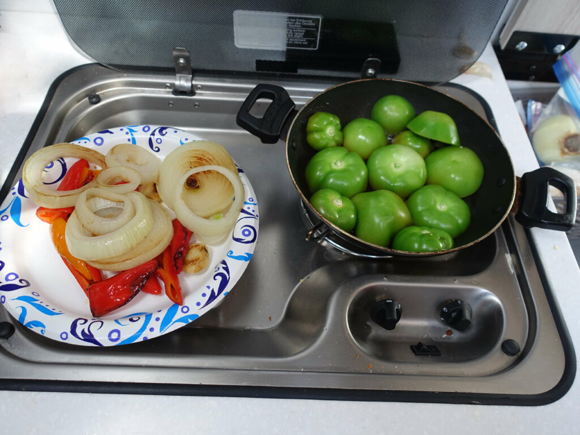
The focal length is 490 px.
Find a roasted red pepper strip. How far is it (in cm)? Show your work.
Position in the image: (174, 261)
Opposite edges: (170, 298), (179, 221)
Span in pixels = √((179 − 170)² + (298 − 221)²) = 78 px
Actual span ≈ 7.7 cm
Depth = focal length × actual span / span in pixels = 490 × 7.7 / 78 = 48.4 cm
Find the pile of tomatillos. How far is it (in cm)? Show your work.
Position in the image: (392, 175)
Opposite edges: (307, 140), (469, 210)
Span in pixels = √((469 − 307)² + (210 − 140)²) = 176 px
Actual span ≈ 19.0 cm
Depth = focal length × actual span / span in pixels = 490 × 19.0 / 176 = 52.9 cm
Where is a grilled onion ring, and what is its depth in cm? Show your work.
Position in the image: (112, 239)
Opposite edges: (69, 249), (152, 217)
Span in pixels = √((152 − 69)² + (249 − 217)²) = 89 px
Actual span ≈ 8.2 cm
Depth = focal length × actual span / span in pixels = 490 × 8.2 / 89 = 45.1 cm
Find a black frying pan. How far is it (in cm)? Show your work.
Position in the image: (422, 99)
Opposite edges: (243, 102), (575, 207)
Span in pixels = √((575 − 243)² + (207 − 102)²) = 348 px
Actual span ≈ 39.1 cm
Depth = focal length × actual span / span in pixels = 490 × 39.1 / 348 = 55.1 cm
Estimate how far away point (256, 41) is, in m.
0.587
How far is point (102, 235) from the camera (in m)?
0.451
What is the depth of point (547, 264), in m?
0.541
